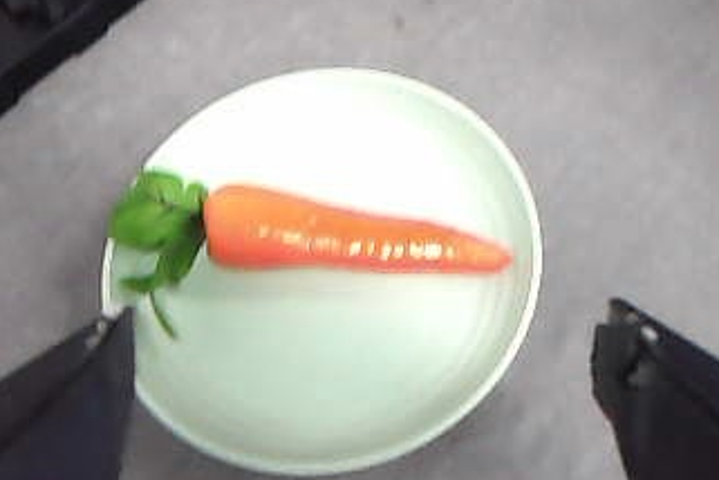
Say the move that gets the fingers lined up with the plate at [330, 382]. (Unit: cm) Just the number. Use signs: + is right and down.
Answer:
(-1.7, 19.2)
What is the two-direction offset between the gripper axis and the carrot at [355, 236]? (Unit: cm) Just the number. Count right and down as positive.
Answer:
(-0.6, 13.9)
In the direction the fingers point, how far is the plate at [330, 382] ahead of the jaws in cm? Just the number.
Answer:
27.1
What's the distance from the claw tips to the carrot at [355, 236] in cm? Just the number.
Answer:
34.1
